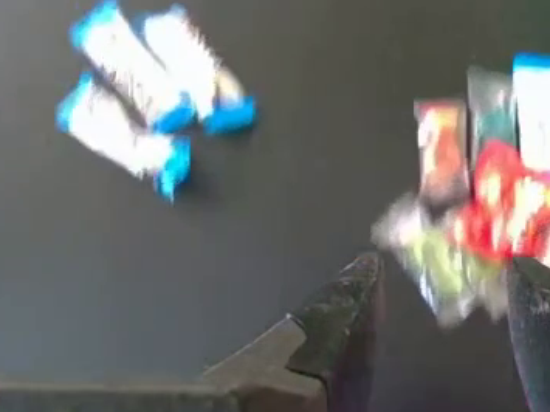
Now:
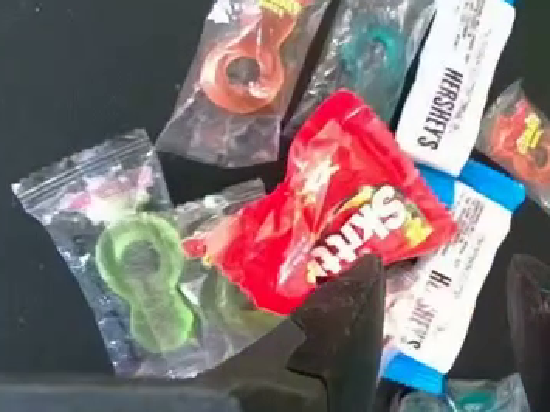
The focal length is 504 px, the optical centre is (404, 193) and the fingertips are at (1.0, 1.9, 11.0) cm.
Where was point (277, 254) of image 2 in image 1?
[488, 232]
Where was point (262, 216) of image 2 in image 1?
[474, 216]
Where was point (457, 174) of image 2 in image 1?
out of view
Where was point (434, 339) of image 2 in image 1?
out of view
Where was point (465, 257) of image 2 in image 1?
out of view
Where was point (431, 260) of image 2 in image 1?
out of view
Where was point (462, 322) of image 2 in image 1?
out of view
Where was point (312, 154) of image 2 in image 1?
[485, 181]
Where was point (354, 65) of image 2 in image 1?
[488, 133]
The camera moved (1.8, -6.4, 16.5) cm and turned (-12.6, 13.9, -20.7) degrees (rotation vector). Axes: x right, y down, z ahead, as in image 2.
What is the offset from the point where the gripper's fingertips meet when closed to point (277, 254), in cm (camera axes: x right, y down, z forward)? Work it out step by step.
In image 1: (488, 232)
Lens distortion: small
Without the rotation = (488, 232) rotated by (12.6, -13.9, 20.7) degrees = (368, 128)
Shift in y = 128 − 254 = -126 px
Pixels from centre = 128 − 193 = -65 px
Depth = (focal length × move down − pixels from centre × move ahead) / shift = (504 × (-6.4) − (-65) × 16.5) / (-126) = (-3225.6 − (-1072.5)) / (-126) = -2153.1 / (-126) = 17.1 cm
Right of the camera = (x − centre x) × depth / focal length = (277 − 404) × 17.1 / 504 = -4.3 cm
Down from the camera = (y − centre y) × depth / focal length = (254 − 193) × 17.1 / 504 = 2.1 cm
Offset = (right, down, depth) − fingertips = (-4.3, 2.1, 17.1) − (1.0, 1.9, 11.0) = (-5.3, 0.2, 6.1) cm
Between the fingers? no
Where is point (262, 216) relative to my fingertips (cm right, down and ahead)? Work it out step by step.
In image 1: (474, 216)
Lens distortion: small
Without the rotation = (474, 216) rotated by (12.6, -13.9, 20.7) degrees = (361, 108)
Shift in y = 108 − 216 = -108 px
Pixels from centre = 108 − 193 = -85 px
Depth = (focal length × move down − pixels from centre × move ahead) / shift = (504 × (-6.4) − (-85) × 16.5) / (-108) = (-3225.6 − (-1402.5)) / (-108) = -1823.1 / (-108) = 16.9 cm
Right of the camera = (x − centre x) × depth / focal length = (262 − 404) × 16.9 / 504 = -4.8 cm
Down from the camera = (y − centre y) × depth / focal length = (216 − 193) × 16.9 / 504 = 0.8 cm
Offset = (right, down, depth) − fingertips = (-4.8, 0.8, 16.9) − (1.0, 1.9, 11.0) = (-5.8, -1.1, 5.9) cm
Between the fingers? no
